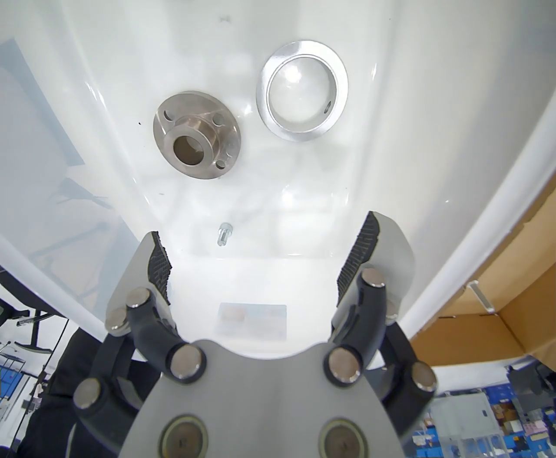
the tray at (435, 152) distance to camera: 14 centimetres
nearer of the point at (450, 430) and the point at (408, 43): the point at (408, 43)
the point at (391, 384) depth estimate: 7 centimetres
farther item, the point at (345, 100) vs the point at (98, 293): the point at (98, 293)
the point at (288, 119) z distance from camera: 13 centimetres
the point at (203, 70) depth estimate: 11 centimetres
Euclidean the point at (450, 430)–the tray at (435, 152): 636 centimetres
